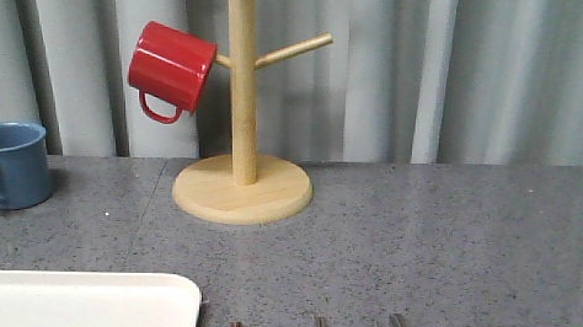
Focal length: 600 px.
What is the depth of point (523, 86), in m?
0.696
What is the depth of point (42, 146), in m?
0.607
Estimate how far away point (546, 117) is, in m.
0.733
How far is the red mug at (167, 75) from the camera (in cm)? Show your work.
Physical size ≈ 7.1 cm
Edges: (131, 61), (203, 89)
Apparent size = √((203 − 131)² + (89 − 61)²) = 77 px
Depth = focal length × physical size ÷ apparent size = 600 × 7.1 ÷ 77 = 55.3 cm
